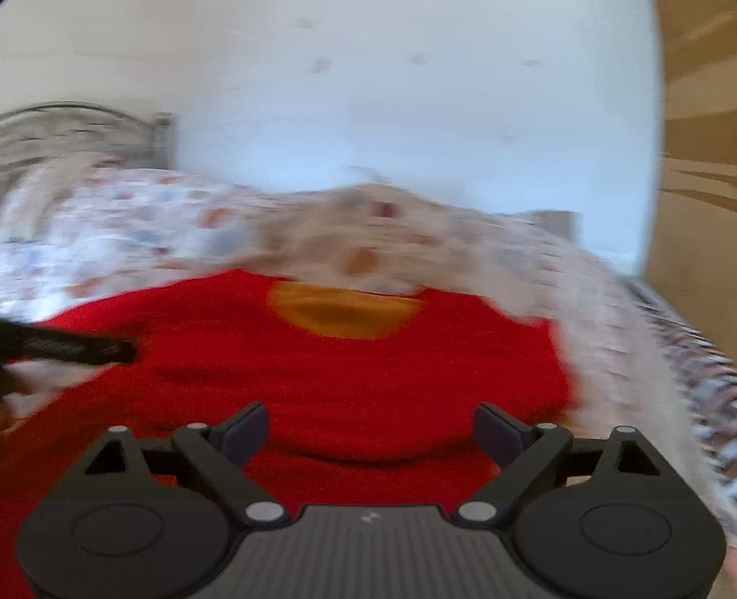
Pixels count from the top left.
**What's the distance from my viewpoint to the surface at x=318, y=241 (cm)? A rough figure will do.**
54 cm.

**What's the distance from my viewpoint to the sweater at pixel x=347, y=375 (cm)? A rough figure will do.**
29 cm.

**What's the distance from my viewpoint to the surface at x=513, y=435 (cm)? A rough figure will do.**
10 cm.

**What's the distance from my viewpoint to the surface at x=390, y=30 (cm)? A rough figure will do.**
118 cm.

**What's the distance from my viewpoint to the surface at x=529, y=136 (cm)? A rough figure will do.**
117 cm.

